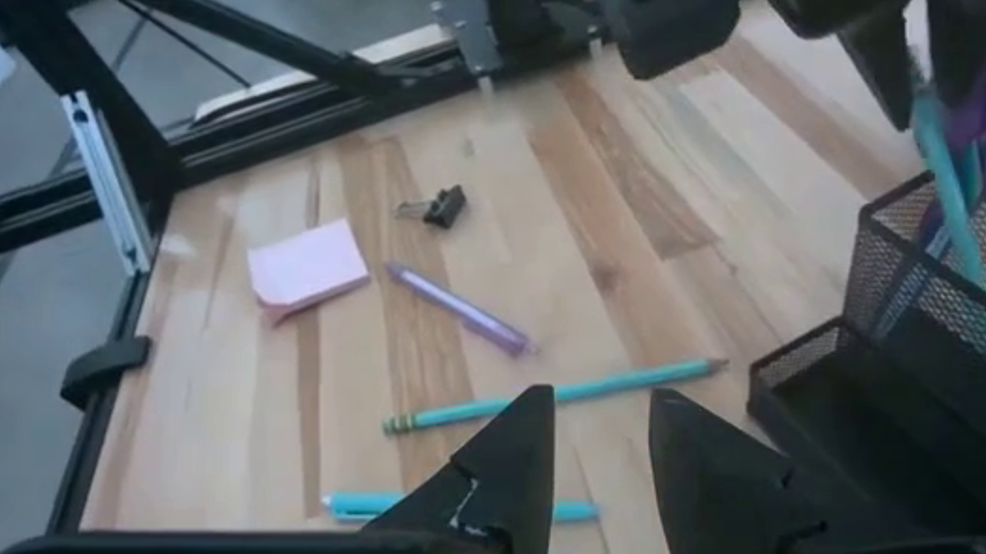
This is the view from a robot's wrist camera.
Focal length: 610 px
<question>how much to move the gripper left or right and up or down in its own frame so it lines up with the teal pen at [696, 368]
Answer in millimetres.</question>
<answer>right by 67 millimetres, then down by 85 millimetres</answer>
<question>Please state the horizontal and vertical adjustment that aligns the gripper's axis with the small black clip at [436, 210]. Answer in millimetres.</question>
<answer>left by 90 millimetres, then down by 35 millimetres</answer>
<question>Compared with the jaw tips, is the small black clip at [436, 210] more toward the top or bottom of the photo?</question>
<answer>top</answer>
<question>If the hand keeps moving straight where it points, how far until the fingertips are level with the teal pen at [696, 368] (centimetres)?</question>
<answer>18.8 centimetres</answer>
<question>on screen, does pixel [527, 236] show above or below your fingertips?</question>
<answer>above</answer>
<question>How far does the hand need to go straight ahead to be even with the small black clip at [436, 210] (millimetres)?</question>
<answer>344 millimetres</answer>
